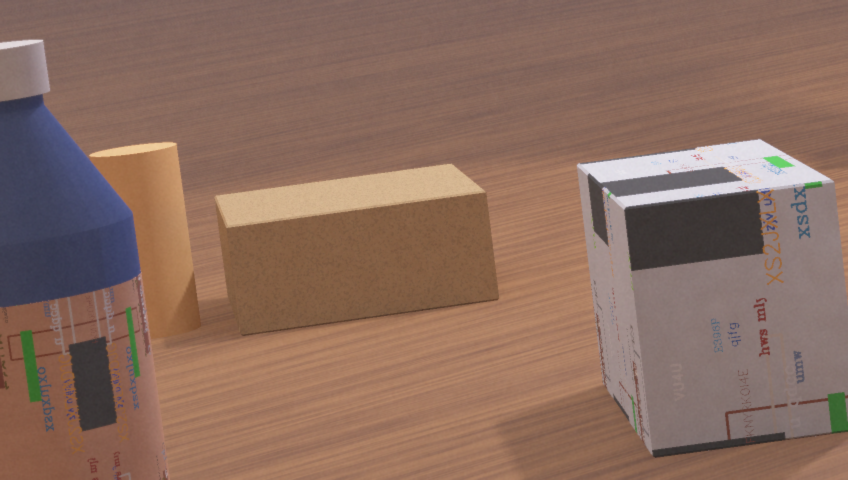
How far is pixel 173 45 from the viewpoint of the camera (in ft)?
10.47

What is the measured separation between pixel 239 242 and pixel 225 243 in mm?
41

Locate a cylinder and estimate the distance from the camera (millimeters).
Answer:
(157, 231), 1274 millimeters

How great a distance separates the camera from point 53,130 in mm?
782

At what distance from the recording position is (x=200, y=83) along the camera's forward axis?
2.63 metres

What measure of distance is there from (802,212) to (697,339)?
0.163 feet

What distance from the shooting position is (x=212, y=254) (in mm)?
1519

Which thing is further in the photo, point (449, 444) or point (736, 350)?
point (449, 444)

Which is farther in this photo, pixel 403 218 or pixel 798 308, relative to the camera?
pixel 403 218

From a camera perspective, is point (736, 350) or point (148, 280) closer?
point (736, 350)

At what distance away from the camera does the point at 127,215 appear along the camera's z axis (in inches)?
30.95

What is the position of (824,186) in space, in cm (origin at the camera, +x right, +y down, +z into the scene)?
(12.0, -1.6, 92.1)

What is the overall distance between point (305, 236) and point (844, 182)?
349 millimetres

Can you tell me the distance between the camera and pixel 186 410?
110.6cm

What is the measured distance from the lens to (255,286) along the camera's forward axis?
4.112 feet

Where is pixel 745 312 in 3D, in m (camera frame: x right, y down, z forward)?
(0.097, 0.022, 0.924)

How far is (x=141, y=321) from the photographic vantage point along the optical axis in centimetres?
78.8

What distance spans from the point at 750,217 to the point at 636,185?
0.06m
